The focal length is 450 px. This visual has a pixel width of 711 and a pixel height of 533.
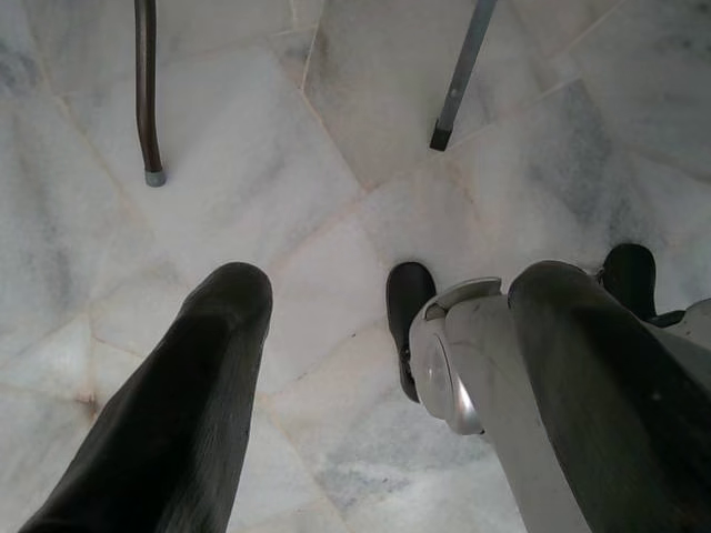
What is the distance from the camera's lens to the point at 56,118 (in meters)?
0.606

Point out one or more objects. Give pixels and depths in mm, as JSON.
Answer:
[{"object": "marble floor", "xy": [333, 167], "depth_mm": 606}]

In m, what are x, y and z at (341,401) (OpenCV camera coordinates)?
(-0.024, 0.182, 0.625)

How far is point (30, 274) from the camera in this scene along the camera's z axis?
62.7cm

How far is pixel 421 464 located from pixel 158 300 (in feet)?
1.426

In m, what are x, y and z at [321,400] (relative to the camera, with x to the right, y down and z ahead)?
(-0.052, 0.180, 0.625)

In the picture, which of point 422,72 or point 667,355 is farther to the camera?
point 422,72

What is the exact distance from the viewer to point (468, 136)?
60.1cm

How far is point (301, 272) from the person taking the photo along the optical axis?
24.30 inches

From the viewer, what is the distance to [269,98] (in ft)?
1.969

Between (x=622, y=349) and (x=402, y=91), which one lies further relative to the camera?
(x=402, y=91)

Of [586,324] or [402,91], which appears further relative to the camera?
[402,91]

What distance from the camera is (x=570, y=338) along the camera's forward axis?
0.253 ft

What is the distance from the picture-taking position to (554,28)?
592 mm

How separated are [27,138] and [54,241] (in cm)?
14.6

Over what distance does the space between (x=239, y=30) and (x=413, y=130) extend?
0.270 m

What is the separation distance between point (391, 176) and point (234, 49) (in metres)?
0.271

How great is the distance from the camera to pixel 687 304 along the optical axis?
0.613 metres
